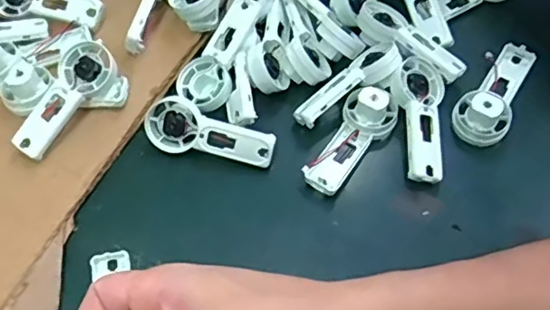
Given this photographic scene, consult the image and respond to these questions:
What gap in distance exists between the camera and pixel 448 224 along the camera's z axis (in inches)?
15.26

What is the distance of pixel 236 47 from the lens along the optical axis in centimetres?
43.1

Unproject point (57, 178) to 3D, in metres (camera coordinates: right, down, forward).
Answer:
(-0.154, 0.016, 0.401)

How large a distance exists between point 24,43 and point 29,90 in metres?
0.05

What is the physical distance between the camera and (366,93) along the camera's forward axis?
41.5cm

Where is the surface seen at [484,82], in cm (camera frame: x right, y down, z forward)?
(16.5, -5.7, 45.0)

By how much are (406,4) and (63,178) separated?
30.1cm

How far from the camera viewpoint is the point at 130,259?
0.39 meters

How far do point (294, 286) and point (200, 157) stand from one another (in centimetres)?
17.7

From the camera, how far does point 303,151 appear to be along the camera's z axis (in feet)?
1.38

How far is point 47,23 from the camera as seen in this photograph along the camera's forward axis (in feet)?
1.51

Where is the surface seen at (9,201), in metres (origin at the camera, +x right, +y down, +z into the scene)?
(-0.185, 0.032, 0.393)

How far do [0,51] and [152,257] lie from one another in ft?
0.67

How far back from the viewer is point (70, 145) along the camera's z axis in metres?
0.41

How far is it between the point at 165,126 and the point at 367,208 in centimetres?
15.7

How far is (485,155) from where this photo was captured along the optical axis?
0.41m

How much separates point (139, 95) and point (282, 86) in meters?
0.11

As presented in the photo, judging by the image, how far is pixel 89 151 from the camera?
0.41 meters
